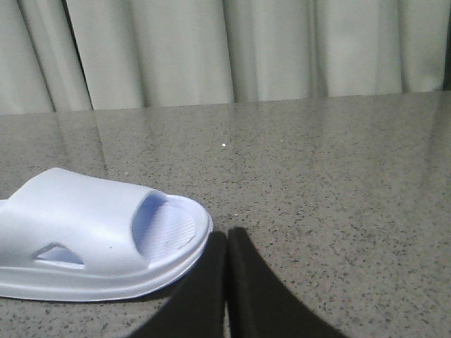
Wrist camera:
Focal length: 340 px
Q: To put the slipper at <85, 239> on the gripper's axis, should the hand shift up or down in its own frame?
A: down
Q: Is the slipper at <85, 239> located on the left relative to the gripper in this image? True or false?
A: true
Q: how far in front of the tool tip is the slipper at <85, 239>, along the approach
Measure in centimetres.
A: 8.5
